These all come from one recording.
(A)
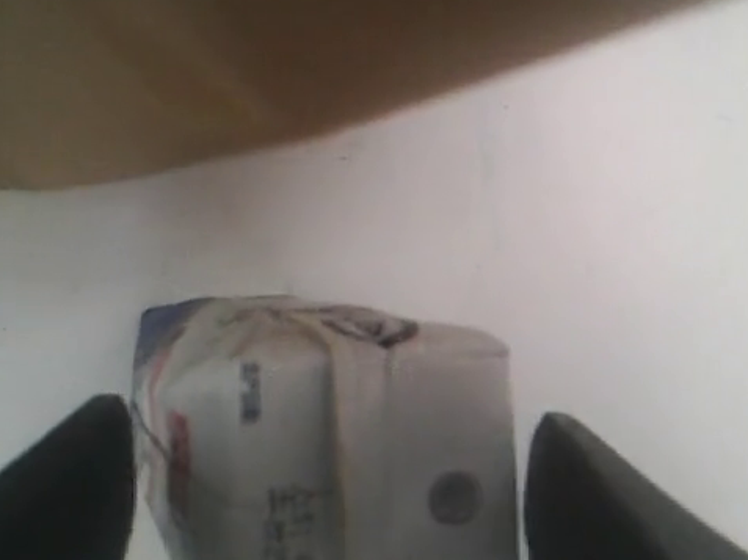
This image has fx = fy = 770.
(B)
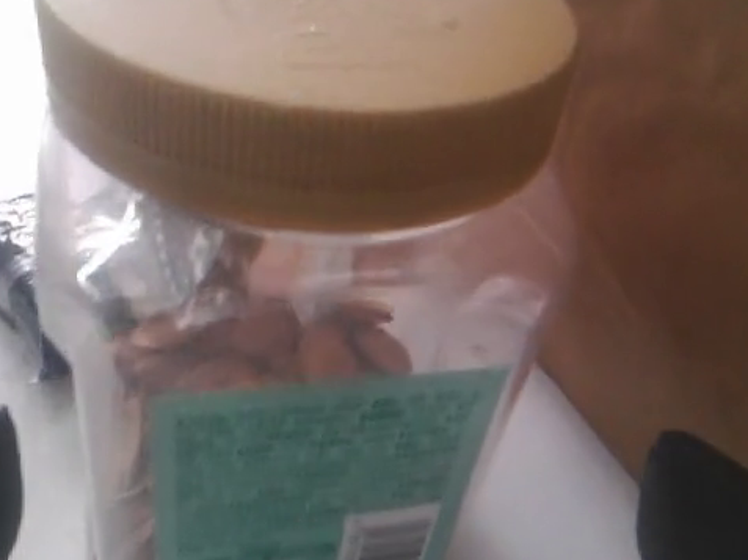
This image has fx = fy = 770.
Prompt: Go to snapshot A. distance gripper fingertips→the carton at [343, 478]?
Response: The fingertips are 1 in from the carton at [343, 478].

